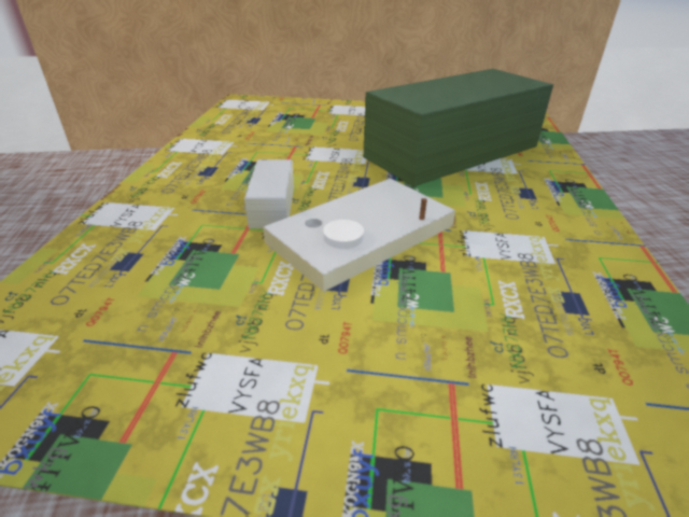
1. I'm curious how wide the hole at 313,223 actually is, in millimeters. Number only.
14
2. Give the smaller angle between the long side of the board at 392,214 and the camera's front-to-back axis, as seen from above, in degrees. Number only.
50
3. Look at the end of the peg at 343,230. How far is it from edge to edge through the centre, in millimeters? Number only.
29
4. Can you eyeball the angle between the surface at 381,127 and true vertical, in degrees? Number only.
0
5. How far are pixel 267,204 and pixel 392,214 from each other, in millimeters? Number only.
97
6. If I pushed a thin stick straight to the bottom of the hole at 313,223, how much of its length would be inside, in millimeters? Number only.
5
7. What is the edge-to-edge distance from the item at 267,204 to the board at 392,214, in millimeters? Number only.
6
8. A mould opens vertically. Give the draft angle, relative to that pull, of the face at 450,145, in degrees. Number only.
0
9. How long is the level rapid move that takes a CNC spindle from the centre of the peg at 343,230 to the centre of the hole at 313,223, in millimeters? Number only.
30
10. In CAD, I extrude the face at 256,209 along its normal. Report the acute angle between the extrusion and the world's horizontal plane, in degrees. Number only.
0
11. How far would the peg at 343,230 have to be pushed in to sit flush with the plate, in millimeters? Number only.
6
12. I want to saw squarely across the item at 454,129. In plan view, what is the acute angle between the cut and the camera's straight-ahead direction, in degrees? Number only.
34
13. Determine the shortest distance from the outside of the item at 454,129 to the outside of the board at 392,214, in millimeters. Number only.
26
